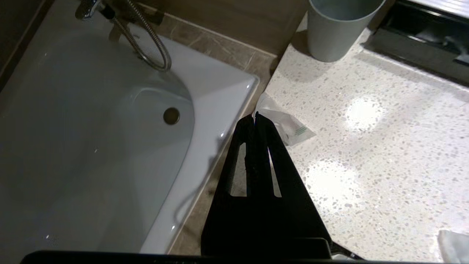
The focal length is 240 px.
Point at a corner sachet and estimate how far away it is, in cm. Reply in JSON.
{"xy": [292, 128], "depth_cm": 30.6}
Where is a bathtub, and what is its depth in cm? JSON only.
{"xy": [92, 146], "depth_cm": 108.5}
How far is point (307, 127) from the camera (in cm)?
31.7
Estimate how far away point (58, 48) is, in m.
0.826
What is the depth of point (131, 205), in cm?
100.8
